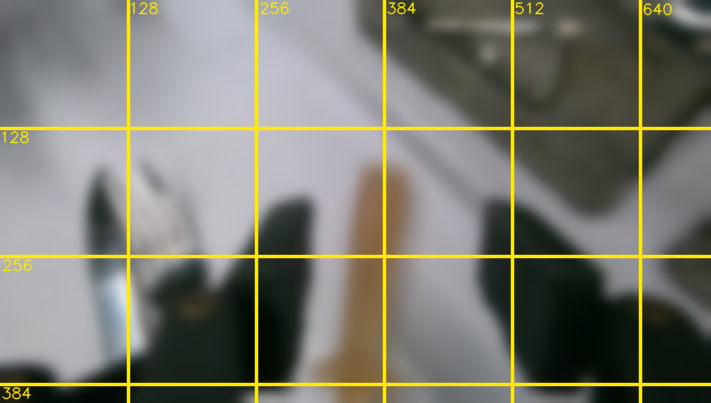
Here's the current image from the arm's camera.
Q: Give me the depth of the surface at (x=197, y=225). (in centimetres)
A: approx. 17.5 cm
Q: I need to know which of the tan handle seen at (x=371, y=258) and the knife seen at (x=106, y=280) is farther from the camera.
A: the knife
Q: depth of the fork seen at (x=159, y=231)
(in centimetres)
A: approx. 17.4 cm
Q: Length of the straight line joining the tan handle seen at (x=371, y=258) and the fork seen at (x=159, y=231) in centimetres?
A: approx. 9.1 cm
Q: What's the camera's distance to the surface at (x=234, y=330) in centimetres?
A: approx. 6.2 cm
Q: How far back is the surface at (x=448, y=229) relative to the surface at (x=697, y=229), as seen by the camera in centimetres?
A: approx. 3.3 cm
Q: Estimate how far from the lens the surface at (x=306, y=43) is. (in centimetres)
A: approx. 22.0 cm
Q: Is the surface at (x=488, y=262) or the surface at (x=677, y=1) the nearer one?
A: the surface at (x=488, y=262)
